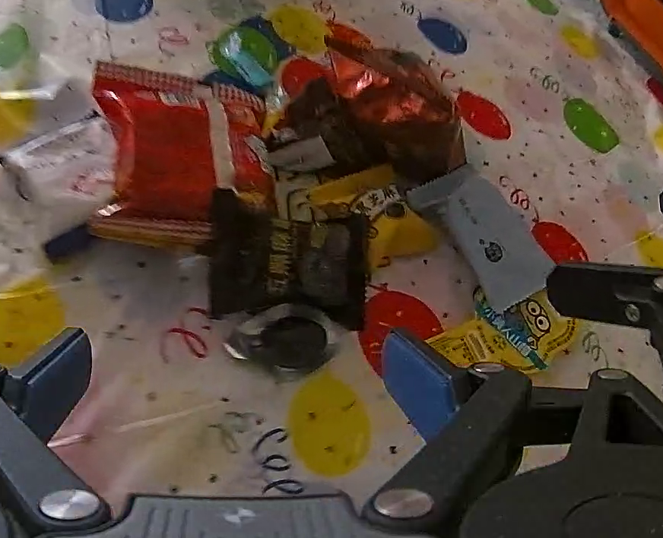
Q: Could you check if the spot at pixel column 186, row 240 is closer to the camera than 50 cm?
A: yes
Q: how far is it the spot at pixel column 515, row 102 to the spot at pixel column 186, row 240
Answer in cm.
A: 27.8 cm
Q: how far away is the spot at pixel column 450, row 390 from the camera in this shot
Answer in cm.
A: 11.0 cm
